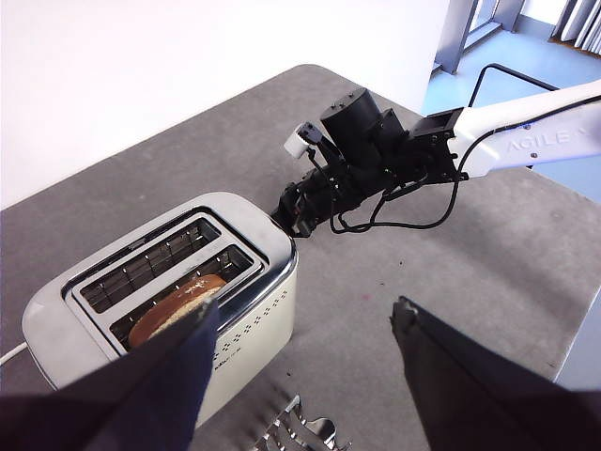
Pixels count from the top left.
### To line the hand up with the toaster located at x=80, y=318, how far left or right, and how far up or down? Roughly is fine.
left by 20 centimetres / down by 14 centimetres

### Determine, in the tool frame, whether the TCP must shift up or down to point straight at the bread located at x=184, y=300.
down

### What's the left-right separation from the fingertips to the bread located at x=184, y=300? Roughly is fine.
left by 11 centimetres

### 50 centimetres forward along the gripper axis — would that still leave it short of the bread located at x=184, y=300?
no

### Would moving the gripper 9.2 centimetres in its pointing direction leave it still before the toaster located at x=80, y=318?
yes

